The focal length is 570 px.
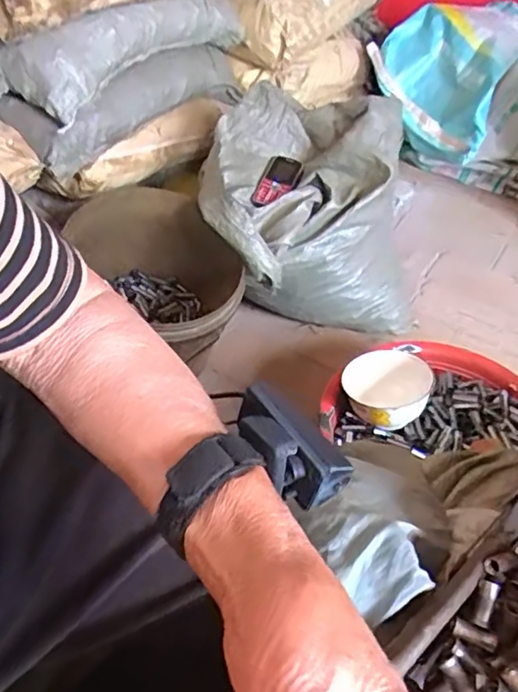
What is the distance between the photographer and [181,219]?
2.962 feet

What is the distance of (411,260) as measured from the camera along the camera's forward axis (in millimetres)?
1220

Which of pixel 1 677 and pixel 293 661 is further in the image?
pixel 1 677

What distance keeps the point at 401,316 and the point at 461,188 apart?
21.54 inches

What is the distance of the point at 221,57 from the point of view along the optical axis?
1.125 meters

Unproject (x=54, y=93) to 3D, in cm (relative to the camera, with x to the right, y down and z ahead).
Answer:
(-29.0, -35.6, 82.3)

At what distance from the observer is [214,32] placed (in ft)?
3.481

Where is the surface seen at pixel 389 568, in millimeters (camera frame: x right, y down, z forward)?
(75, 128, 322)

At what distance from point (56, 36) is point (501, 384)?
2.720 ft

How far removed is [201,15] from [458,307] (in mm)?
730

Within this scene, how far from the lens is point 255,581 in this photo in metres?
0.231

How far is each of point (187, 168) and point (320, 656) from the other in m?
1.056

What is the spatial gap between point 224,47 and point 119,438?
1.033m

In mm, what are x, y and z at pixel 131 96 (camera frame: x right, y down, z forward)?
(-203, -399, 929)

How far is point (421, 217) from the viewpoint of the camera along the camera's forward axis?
4.723 ft

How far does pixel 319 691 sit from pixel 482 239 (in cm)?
135.3

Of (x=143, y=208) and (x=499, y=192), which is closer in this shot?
(x=143, y=208)

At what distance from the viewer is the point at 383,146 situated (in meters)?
0.900

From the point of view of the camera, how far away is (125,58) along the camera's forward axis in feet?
2.972

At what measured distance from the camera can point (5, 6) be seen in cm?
73.6

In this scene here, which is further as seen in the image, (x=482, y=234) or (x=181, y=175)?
(x=482, y=234)

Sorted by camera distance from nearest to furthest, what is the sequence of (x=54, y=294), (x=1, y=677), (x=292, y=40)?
(x=54, y=294), (x=1, y=677), (x=292, y=40)

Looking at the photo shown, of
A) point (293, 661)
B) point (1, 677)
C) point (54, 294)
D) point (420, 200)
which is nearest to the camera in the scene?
point (293, 661)
